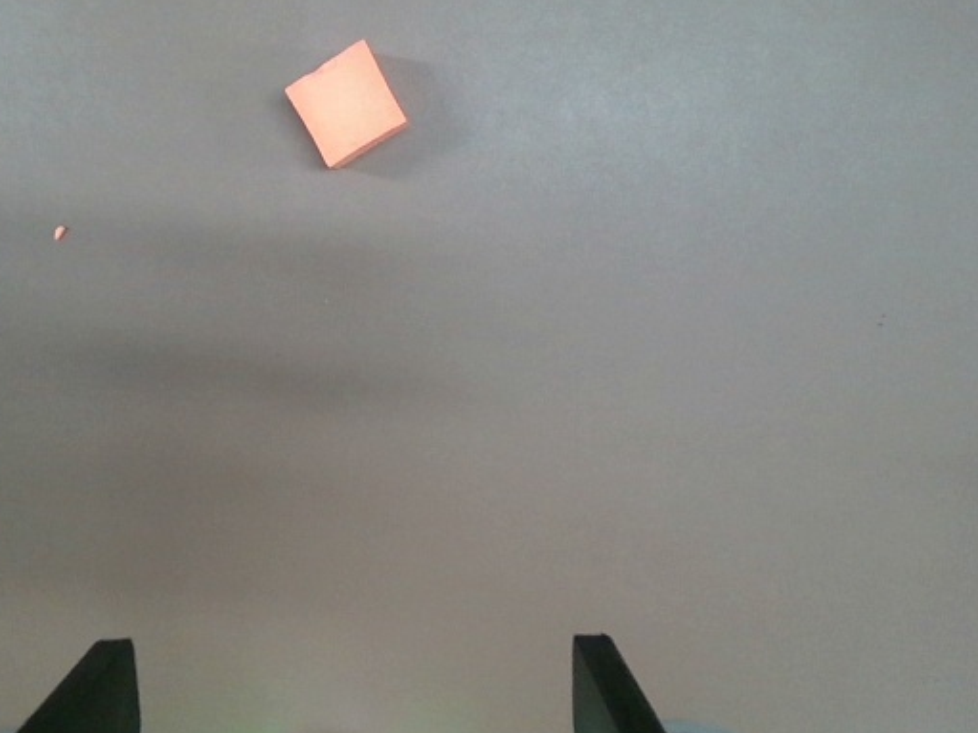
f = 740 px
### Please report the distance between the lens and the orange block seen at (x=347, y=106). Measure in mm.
499 mm

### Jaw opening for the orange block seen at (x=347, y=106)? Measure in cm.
6.1 cm

